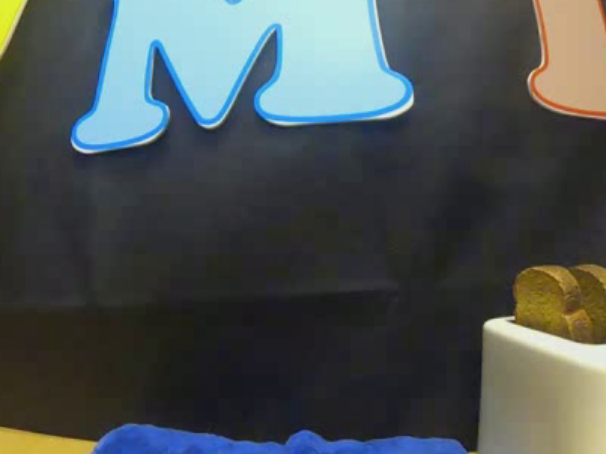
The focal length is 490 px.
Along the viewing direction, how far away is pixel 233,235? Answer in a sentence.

The depth of pixel 233,235 is 456 millimeters.

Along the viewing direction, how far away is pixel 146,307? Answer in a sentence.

The depth of pixel 146,307 is 459 millimeters.

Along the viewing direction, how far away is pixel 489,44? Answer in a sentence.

The depth of pixel 489,44 is 461 millimeters.

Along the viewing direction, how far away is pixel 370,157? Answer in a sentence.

The depth of pixel 370,157 is 454 millimeters.

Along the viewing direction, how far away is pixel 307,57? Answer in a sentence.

The depth of pixel 307,57 is 466 millimeters.

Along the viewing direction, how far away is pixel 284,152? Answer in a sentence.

The depth of pixel 284,152 is 460 millimeters.

